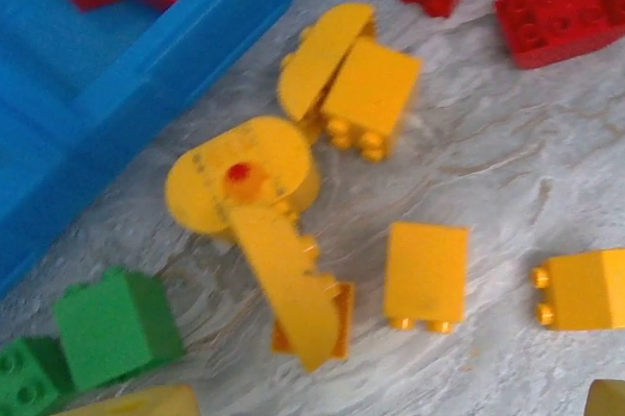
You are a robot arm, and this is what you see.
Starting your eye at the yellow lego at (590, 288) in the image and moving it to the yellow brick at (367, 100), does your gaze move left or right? left
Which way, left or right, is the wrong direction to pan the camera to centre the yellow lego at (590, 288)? left
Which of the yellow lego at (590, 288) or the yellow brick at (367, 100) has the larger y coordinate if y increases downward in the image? the yellow lego
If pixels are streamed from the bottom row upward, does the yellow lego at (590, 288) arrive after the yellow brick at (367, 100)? no
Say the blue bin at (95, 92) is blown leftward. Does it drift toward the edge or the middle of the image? the edge
